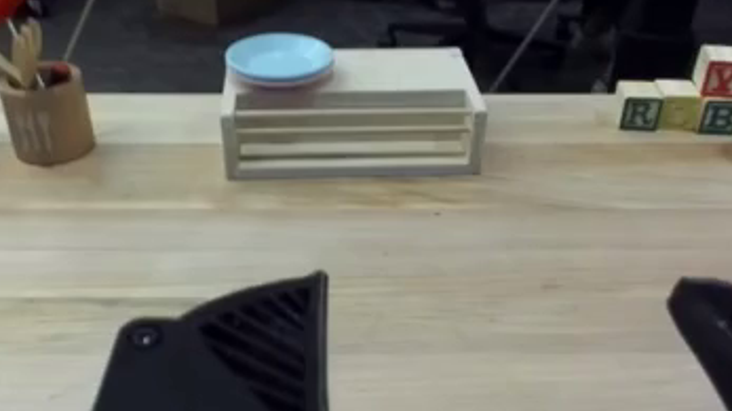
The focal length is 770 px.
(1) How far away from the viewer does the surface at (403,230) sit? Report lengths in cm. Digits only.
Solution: 50.5
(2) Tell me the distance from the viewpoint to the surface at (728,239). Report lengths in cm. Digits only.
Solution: 50.8
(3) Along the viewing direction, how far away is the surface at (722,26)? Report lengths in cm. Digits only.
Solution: 336.6
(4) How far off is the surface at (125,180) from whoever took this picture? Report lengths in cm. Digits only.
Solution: 54.8
